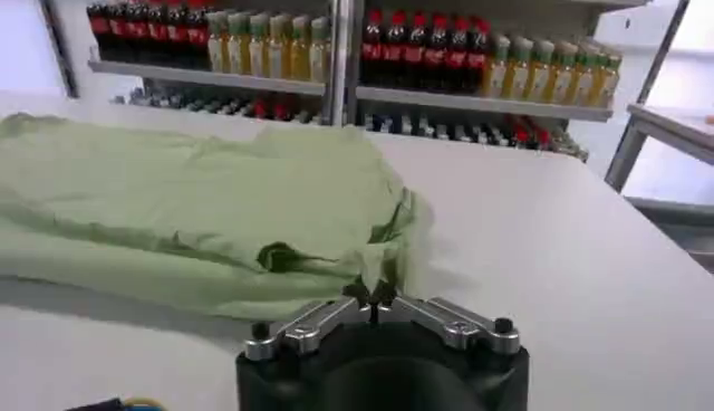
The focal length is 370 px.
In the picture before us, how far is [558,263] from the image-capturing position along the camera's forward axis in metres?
0.359

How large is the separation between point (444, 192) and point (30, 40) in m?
2.526

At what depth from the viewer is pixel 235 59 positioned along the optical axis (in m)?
1.307

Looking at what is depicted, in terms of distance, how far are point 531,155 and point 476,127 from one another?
922 millimetres

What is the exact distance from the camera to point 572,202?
478mm

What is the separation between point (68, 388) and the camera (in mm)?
207

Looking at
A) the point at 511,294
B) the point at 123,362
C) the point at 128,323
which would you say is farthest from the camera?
the point at 511,294

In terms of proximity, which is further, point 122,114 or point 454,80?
point 454,80

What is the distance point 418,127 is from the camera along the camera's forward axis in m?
1.424

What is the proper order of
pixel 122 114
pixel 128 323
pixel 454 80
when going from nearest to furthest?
pixel 128 323 < pixel 122 114 < pixel 454 80

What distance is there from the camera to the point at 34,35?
6.308 feet

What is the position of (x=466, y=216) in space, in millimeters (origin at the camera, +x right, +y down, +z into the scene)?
(121, 4, 424)

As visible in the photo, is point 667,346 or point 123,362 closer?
point 123,362

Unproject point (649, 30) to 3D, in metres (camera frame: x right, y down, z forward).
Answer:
(1.199, -0.756, 1.521)

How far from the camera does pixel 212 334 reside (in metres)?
0.248

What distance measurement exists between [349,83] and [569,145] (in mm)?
878

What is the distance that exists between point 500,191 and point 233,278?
1.214 feet

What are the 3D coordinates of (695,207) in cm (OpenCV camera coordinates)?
(194.9, -3.3, 213.3)

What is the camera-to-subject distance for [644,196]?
2148 mm

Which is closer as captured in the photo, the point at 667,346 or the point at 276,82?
the point at 667,346

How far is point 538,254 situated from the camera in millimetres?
369

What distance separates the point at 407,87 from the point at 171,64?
85.3cm

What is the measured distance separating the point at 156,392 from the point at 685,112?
1440 millimetres
